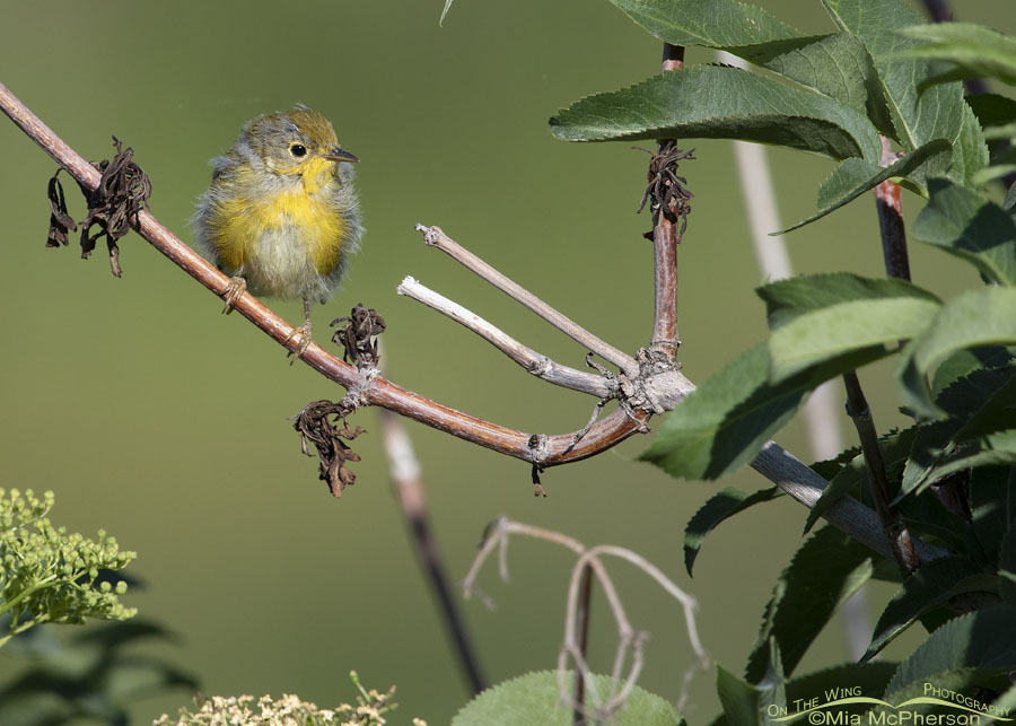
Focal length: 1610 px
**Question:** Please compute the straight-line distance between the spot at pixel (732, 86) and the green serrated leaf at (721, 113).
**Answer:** around 0.012 m

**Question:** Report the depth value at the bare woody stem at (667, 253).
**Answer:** around 0.583 m

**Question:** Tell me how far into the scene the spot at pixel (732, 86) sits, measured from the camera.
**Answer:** around 0.557 m

